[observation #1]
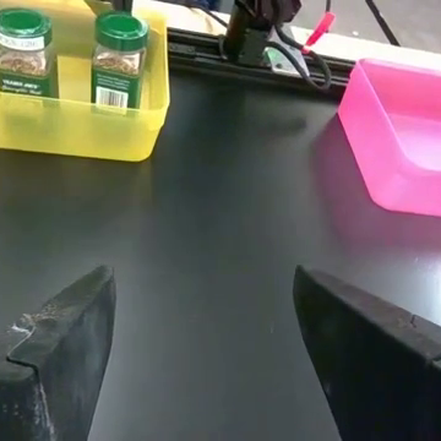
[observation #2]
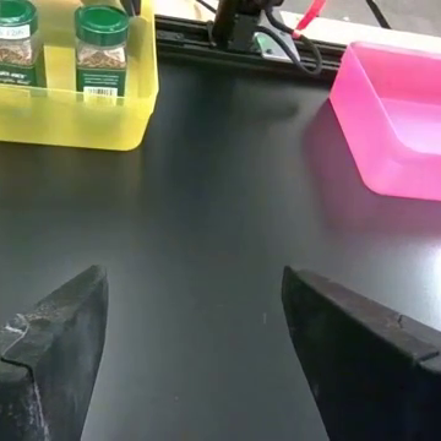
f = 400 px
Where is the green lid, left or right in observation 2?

left

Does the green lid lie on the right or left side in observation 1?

left

